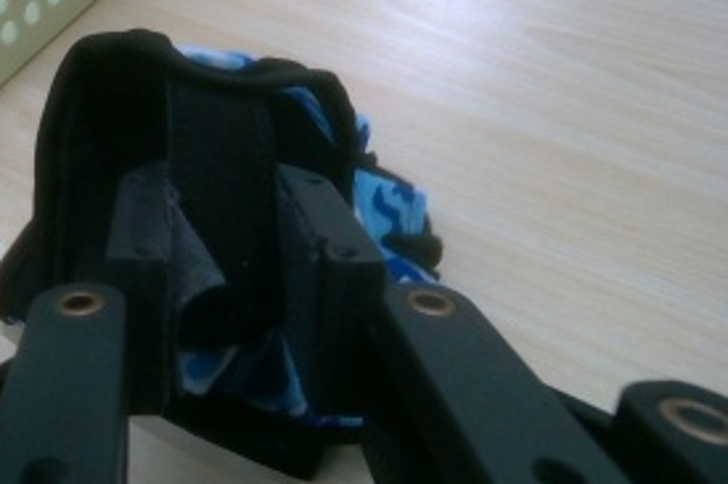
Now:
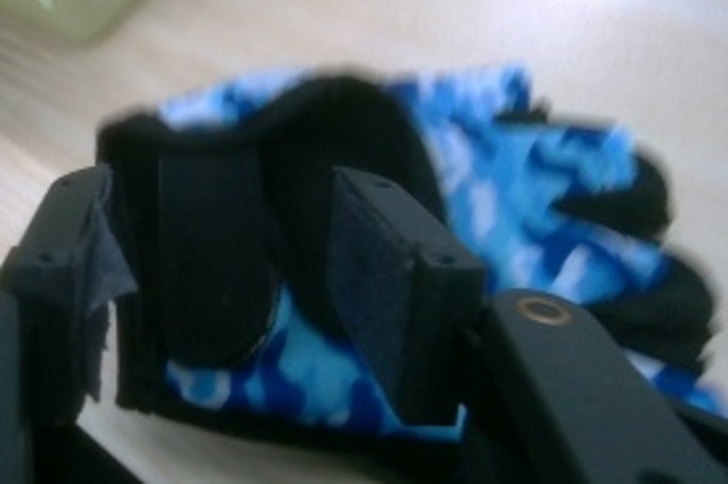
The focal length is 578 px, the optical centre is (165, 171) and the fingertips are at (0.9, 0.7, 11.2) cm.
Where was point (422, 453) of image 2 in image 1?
[193, 405]
